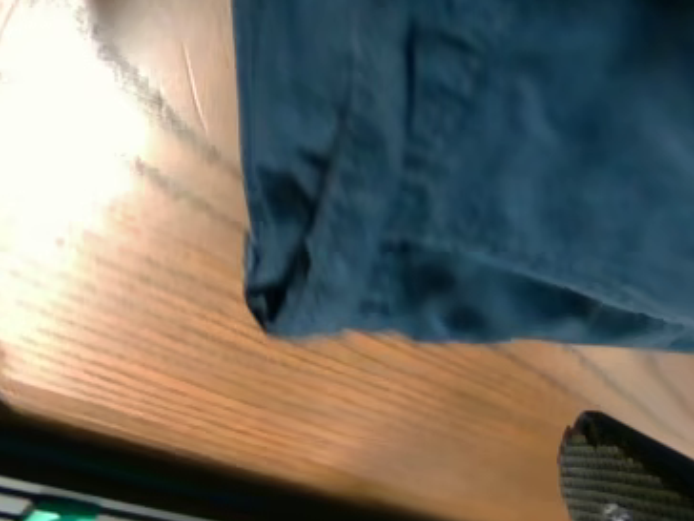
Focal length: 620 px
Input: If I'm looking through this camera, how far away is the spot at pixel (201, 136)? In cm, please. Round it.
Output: I'd estimate 13 cm.
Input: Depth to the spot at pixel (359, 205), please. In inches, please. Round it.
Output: 6 in from the camera.
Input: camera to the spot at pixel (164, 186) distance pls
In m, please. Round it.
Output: 0.14 m, roughly.
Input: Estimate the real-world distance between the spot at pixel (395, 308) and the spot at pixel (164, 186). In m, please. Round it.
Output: Best guess: 0.07 m.
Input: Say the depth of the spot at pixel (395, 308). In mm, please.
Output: Approximately 168 mm.
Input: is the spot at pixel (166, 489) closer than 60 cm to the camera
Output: Yep
